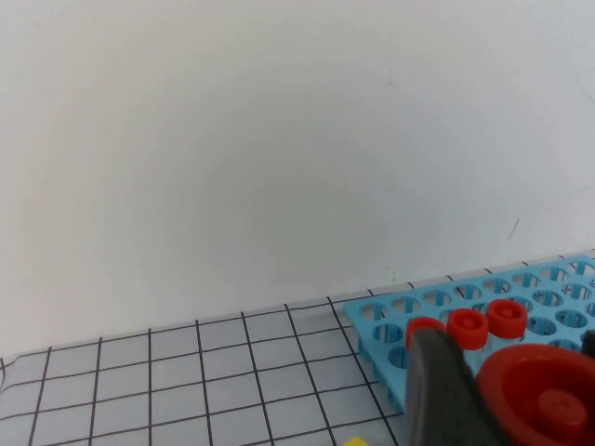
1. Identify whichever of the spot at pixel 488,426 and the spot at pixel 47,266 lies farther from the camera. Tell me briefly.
The spot at pixel 47,266 is further.
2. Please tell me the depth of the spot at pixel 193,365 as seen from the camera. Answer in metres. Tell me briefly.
Roughly 0.575 metres.
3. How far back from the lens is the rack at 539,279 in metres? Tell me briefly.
Around 0.600 metres.
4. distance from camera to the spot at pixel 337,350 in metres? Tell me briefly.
Estimated at 0.590 metres.
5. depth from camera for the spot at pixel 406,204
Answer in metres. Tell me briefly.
Close to 0.618 metres.
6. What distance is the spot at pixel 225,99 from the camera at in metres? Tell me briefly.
Depth: 0.514 metres.
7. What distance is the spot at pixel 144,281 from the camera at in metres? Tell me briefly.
Roughly 0.597 metres from the viewpoint.
